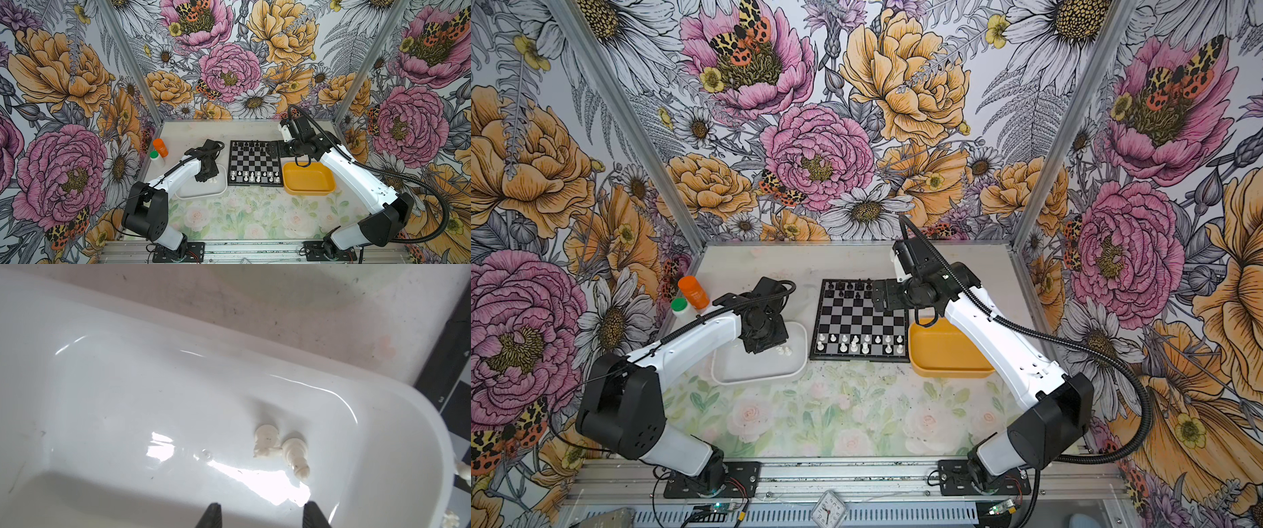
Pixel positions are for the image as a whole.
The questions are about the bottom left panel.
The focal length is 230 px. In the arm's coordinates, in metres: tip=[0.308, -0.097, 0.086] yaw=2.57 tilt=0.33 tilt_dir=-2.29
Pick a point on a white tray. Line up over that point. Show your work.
White tray: pixel (434, 438)
Going straight down, the gripper lands at: (257, 454)
Error right in the image ≈ 0.080 m
Error up in the image ≈ 0.027 m
Image right, in the arm's axes = (cos(yaw), sin(yaw)) = (cos(2.57), sin(2.57)) = (-0.841, 0.541)
Image up, in the arm's axes = (-sin(yaw), cos(yaw)) = (-0.541, -0.841)
Move = error right · image right + error up · image up = 0.080 · (-0.841, 0.541) + 0.027 · (-0.541, -0.841) = (-0.082, 0.021) m
Target = tip + move = (0.308, -0.097) + (-0.082, 0.021) = (0.226, -0.076) m
Distance to move = √((-0.082)² + 0.021²) = 0.085 m
Lined up to begin with (within 0.02 m)? 0.085 ≥ 0.02, so no
